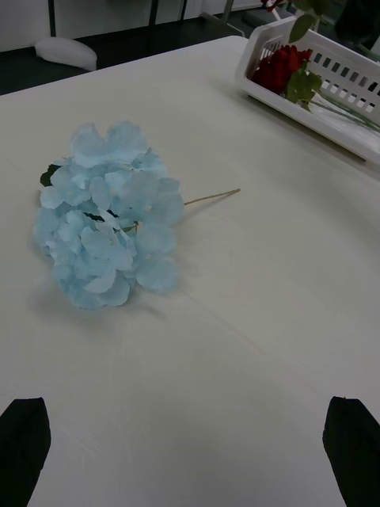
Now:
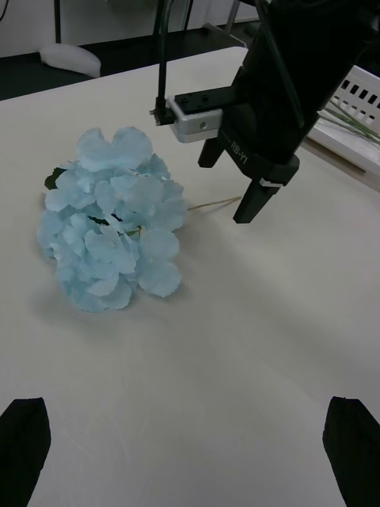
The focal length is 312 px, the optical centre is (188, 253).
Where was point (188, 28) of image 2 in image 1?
[185, 17]
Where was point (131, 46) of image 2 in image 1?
[127, 38]
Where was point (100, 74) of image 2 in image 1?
[97, 67]
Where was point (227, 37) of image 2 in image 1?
[224, 26]
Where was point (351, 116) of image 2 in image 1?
[350, 104]
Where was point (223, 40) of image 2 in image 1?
[220, 30]
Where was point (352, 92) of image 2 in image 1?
[352, 79]
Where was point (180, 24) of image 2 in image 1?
[177, 14]
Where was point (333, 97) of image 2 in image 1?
[333, 85]
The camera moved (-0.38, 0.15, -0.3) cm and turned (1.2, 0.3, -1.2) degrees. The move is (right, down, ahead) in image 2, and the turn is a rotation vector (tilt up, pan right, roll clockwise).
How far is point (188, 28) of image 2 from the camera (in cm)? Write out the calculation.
Match in image 1: (185, 17)
Lens distortion: too large to triangulate
Depth by eye: about 316.5 cm
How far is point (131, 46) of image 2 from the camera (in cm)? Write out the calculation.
Match in image 1: (127, 38)
Lens distortion: too large to triangulate
Depth by eye: about 253.4 cm
